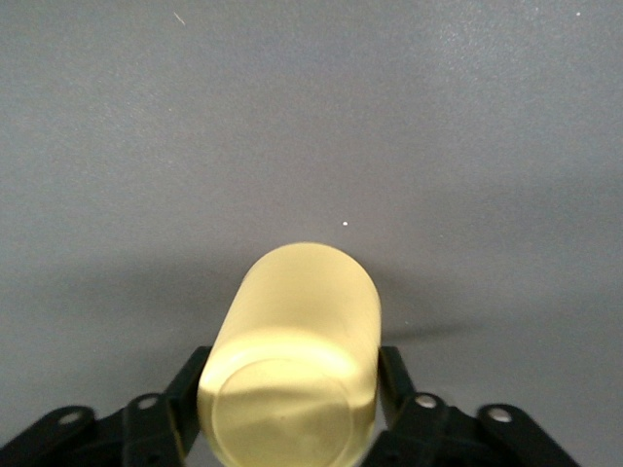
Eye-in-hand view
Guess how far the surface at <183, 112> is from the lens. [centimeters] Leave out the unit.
17.8
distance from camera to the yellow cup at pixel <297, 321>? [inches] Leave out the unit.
4.7
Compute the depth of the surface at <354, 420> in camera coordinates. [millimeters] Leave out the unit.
117
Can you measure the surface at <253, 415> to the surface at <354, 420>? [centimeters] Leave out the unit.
3.2
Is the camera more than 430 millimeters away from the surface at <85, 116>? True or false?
False
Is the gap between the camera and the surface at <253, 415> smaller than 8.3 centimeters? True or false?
False
